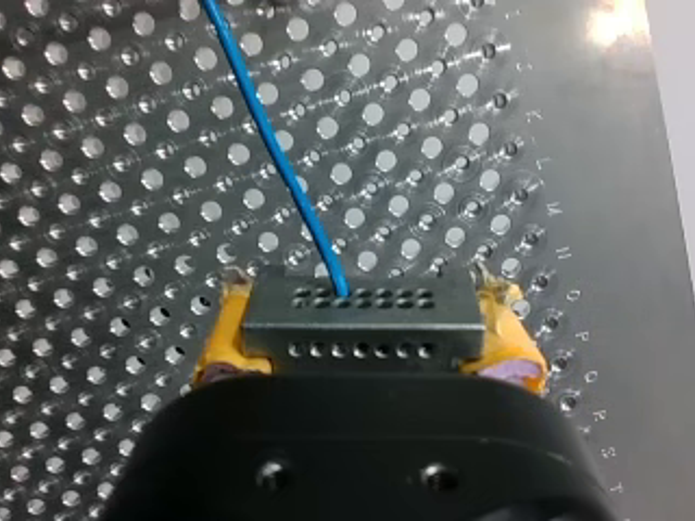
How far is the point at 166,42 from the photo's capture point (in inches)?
11.22

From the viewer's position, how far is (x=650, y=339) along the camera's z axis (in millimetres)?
315

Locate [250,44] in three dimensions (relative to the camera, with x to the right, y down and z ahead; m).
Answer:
(-0.041, -0.092, 0.283)

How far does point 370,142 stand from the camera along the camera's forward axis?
0.297m

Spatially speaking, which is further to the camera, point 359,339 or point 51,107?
point 51,107

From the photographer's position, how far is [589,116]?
0.959 ft

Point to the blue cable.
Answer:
[272,140]

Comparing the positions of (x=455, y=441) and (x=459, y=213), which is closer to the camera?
(x=455, y=441)

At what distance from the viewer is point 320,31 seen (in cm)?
28.2

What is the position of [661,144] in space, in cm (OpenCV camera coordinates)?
(14.1, -5.2, 29.3)

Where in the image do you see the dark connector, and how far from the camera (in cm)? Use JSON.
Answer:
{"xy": [359, 320], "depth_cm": 11.1}

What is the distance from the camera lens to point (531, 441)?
7.8cm

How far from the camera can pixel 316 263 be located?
0.996ft

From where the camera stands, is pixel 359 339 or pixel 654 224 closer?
pixel 359 339

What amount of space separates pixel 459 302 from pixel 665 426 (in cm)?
26.5

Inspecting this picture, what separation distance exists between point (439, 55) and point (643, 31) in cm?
8.8

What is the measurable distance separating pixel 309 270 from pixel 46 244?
0.120 meters

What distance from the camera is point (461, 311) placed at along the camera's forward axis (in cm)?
11.4

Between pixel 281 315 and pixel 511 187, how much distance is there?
21.4 centimetres

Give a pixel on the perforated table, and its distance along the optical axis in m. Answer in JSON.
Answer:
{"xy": [66, 218], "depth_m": 0.300}
